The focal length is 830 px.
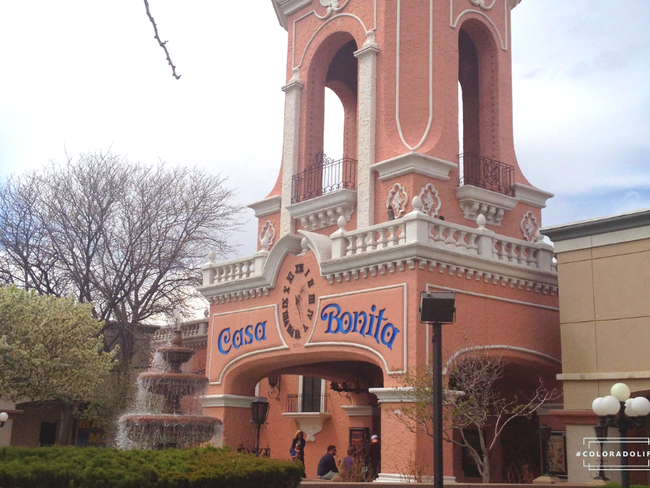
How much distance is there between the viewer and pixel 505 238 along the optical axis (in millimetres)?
18519

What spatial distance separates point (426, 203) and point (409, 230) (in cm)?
326

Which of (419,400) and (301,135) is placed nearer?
(419,400)

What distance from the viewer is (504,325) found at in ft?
59.1

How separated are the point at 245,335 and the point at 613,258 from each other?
8846 mm

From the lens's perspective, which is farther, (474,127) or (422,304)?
(474,127)

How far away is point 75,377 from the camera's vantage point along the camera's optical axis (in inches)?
877

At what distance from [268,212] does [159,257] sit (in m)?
7.47

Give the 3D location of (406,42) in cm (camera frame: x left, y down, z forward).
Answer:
(-209, -515, 2121)

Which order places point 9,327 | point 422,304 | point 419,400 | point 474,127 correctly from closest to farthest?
point 422,304
point 419,400
point 9,327
point 474,127

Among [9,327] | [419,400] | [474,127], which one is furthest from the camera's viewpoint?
[474,127]

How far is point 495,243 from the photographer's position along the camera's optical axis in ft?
60.3

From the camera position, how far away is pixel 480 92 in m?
22.9

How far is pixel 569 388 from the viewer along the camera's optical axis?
55.5ft

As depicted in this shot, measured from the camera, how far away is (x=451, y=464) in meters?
16.4

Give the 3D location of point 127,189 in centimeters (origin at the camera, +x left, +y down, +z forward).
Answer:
(723, -200, 3009)

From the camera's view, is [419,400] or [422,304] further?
[419,400]

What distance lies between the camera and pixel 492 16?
23.1 metres

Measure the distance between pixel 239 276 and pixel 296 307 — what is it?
2494 mm

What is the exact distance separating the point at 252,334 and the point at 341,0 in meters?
9.45

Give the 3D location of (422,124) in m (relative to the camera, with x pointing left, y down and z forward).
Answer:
(-2.45, -2.98, 20.74)

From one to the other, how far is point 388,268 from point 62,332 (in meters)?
9.22

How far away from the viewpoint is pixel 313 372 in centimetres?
2184
